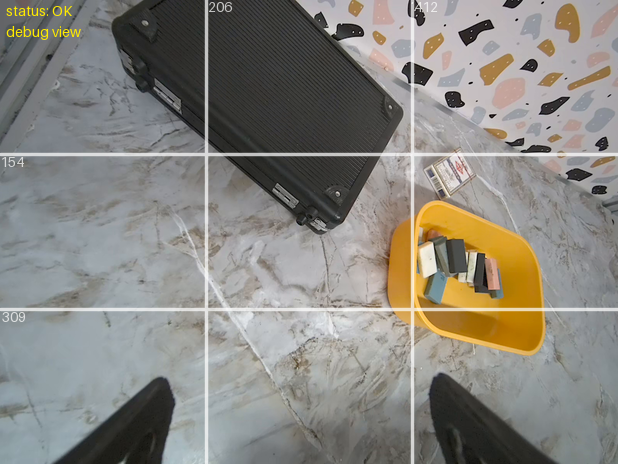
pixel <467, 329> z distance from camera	0.404 meters.
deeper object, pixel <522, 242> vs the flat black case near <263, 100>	Pixel <522, 242>.
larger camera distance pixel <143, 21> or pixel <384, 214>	Pixel <384, 214>.
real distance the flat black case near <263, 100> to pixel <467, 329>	0.419 meters.
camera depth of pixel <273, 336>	0.295 meters.
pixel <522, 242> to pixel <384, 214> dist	0.215 meters.
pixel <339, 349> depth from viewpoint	0.321 meters.
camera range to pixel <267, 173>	0.294 meters.
